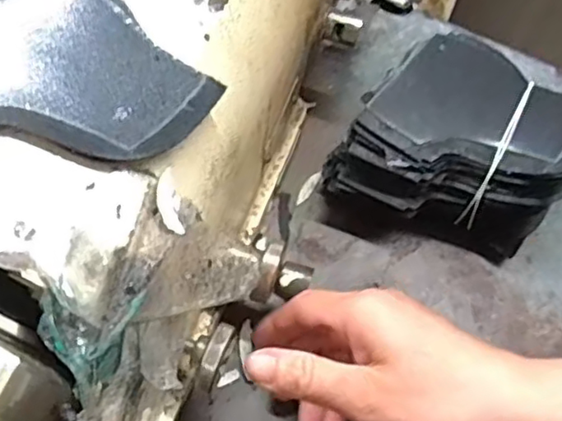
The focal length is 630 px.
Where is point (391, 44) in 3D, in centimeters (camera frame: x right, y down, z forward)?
(7.9, -12.1, 47.7)

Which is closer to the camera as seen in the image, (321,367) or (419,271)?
(321,367)

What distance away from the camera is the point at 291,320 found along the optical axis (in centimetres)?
31.9

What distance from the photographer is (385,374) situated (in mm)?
266

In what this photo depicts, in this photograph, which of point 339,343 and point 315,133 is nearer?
point 339,343

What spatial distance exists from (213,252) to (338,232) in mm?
150

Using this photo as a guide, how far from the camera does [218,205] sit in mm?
301

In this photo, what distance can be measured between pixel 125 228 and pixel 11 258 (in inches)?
1.80

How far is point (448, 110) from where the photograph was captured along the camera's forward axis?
0.378 m

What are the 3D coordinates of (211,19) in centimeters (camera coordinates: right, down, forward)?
(-3.3, -9.0, 29.6)

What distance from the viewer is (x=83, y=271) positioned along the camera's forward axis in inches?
9.21

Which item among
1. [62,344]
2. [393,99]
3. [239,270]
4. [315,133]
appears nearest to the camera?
[62,344]

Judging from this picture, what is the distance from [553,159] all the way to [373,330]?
0.527ft

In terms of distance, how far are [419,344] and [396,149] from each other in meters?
0.130

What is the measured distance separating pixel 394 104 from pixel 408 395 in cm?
17.5

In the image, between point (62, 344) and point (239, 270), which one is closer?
point (62, 344)

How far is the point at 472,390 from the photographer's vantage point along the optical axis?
0.856ft

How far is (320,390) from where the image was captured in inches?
10.70

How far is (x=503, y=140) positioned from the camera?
37.3cm

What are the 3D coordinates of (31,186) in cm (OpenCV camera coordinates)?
(-10.1, -1.0, 24.4)

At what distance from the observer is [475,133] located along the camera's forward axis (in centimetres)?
37.4

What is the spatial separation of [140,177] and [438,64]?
21.4cm

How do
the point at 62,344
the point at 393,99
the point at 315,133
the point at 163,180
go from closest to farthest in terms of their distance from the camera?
the point at 62,344 < the point at 163,180 < the point at 393,99 < the point at 315,133
